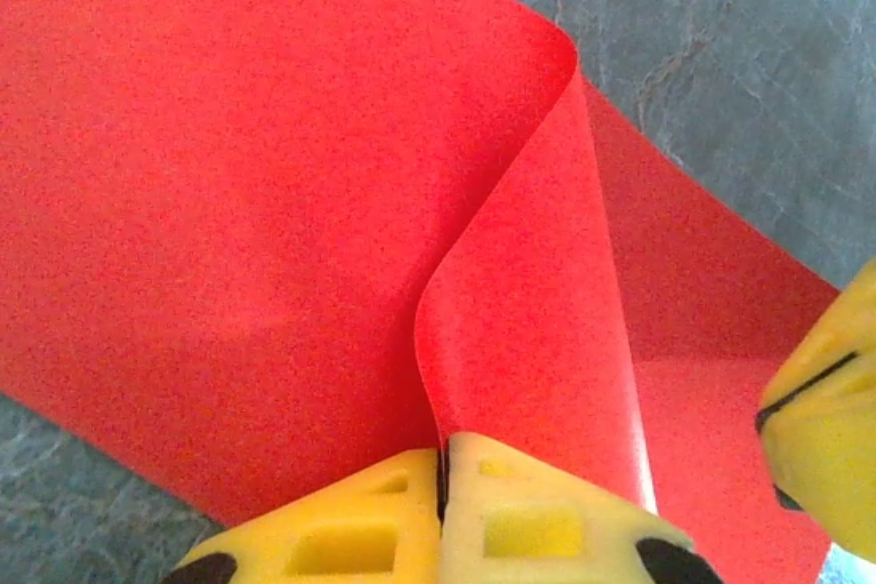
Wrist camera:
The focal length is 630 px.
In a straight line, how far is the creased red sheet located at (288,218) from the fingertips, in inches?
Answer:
1.8
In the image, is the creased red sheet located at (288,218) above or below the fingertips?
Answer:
above
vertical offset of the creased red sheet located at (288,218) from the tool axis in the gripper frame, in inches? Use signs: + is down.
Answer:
-1.4
